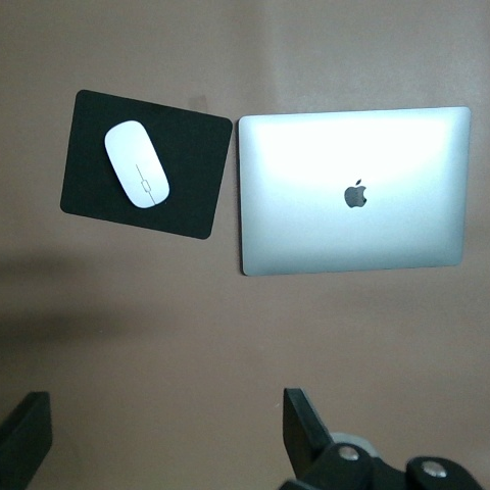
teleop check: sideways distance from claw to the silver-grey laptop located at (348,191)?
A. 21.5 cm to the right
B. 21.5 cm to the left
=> A. 21.5 cm to the right
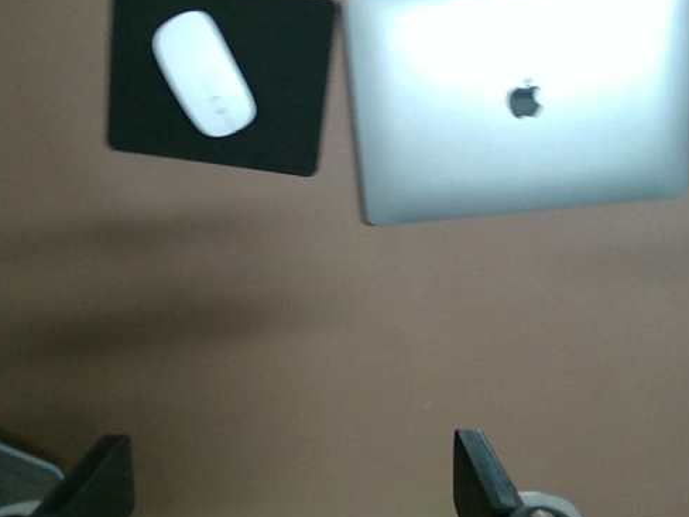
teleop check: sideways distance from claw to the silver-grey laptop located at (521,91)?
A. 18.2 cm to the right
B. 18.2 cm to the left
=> A. 18.2 cm to the right
